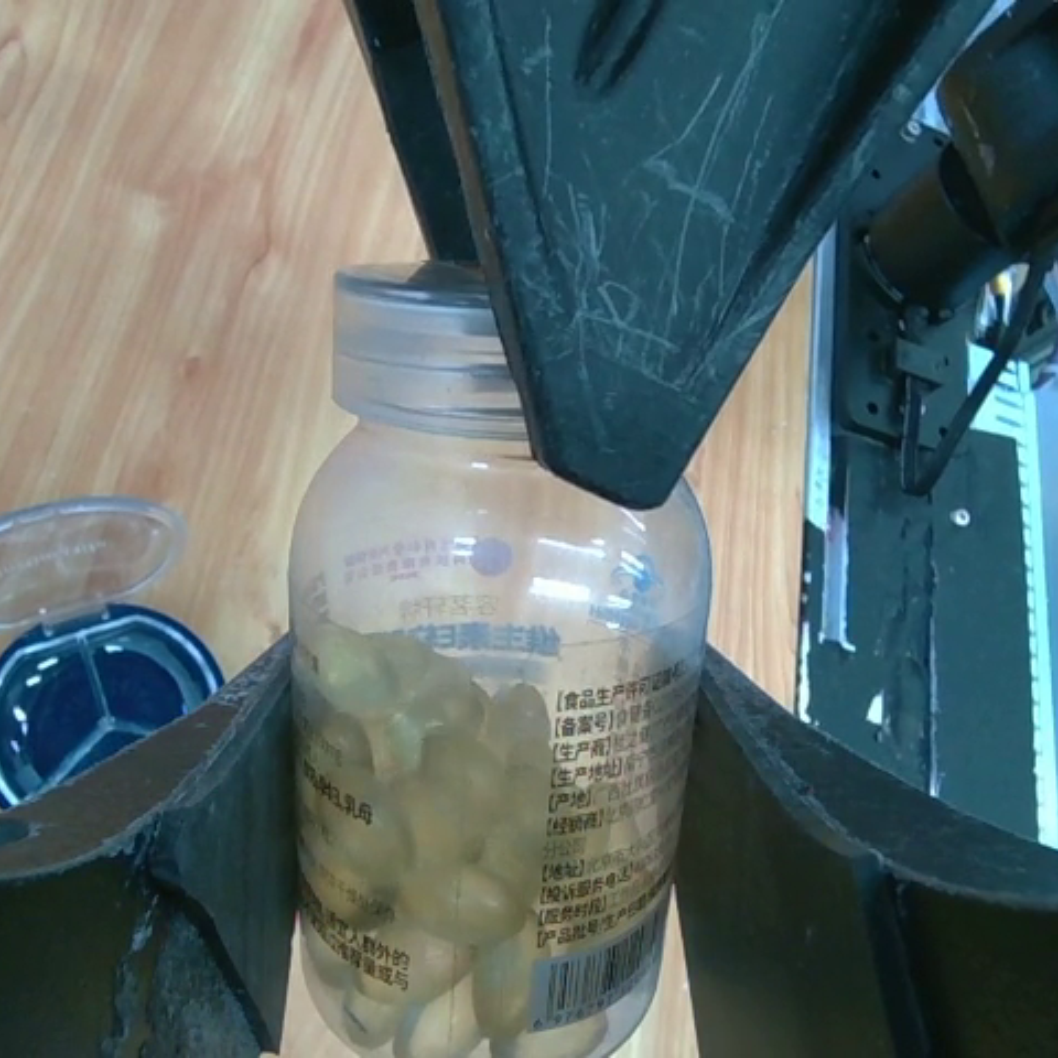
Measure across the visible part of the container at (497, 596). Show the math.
Real span ~ 4.8 cm
Edges: (294, 661), (699, 661)
Apparent span = 699 - 294 = 405 px
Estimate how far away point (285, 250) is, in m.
0.381
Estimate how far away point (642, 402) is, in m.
0.084
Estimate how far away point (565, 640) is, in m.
0.101
